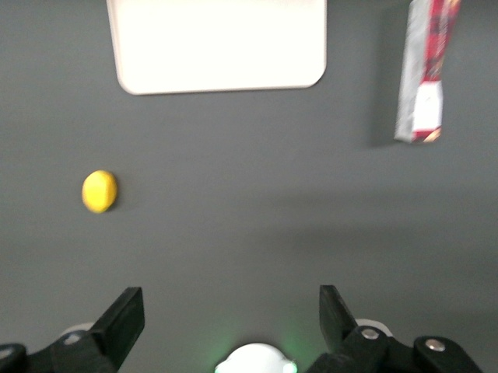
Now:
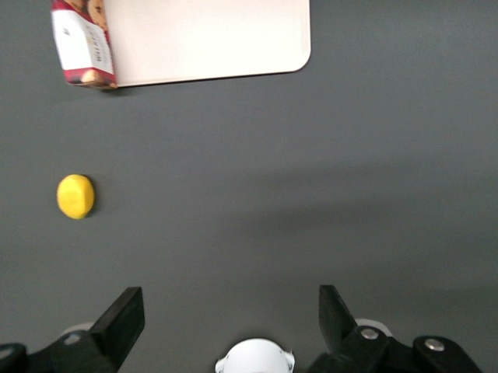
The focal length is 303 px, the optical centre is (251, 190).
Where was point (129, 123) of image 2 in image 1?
[152, 126]
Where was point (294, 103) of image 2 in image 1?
[307, 115]
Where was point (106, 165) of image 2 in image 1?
[129, 164]
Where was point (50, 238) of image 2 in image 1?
[73, 229]
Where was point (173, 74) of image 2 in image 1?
[195, 83]
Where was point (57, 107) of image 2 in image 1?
[90, 109]
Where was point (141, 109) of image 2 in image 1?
[164, 114]
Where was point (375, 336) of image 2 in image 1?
on the gripper
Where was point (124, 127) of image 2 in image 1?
[147, 130]
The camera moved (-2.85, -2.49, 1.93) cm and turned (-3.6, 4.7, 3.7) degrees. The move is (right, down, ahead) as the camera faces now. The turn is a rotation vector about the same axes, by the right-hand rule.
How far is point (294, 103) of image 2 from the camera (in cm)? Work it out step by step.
In image 1: (307, 115)
Lens distortion: small
Corrected for the turn = (307, 115) rotated by (3.6, -4.7, -3.7) degrees = (277, 93)
Shift in x = 277 − 294 = -17 px
Pixels from centre = 277 − 251 = 26 px
Depth = (focal length × move right − pixels from centre × move ahead) / shift = (303 × (-2.85) − 26 × 1.93) / (-17) = (-863.55 − 50.18) / (-17) = -913.73 / (-17) = 53.7 cm
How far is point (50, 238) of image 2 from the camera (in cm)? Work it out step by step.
In image 1: (73, 229)
Lens distortion: small
Corrected for the turn = (73, 229) rotated by (3.6, -4.7, -3.7) degrees = (42, 224)
Shift in y = 224 − 238 = -14 px
Pixels from centre = 224 − 190 = 34 px
Depth = (focal length × move down − pixels from centre × move ahead) / shift = (303 × (-2.49) − 34 × 1.93) / (-14) = (-754.47 − 65.62) / (-14) = -820.09 / (-14) = 58.6 cm
